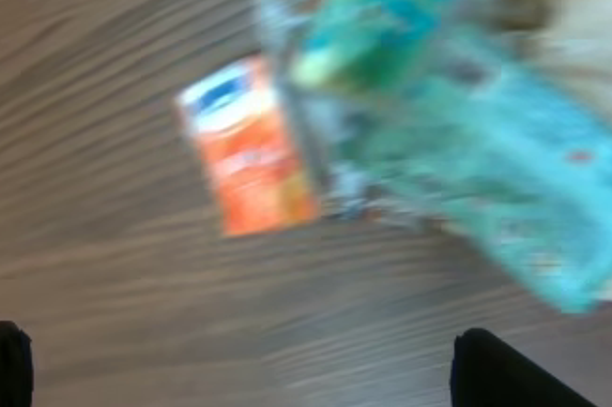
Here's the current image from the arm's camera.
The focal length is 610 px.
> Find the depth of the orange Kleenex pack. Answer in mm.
In camera coordinates, the orange Kleenex pack has a depth of 265 millimetres.
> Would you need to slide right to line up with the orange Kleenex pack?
No.
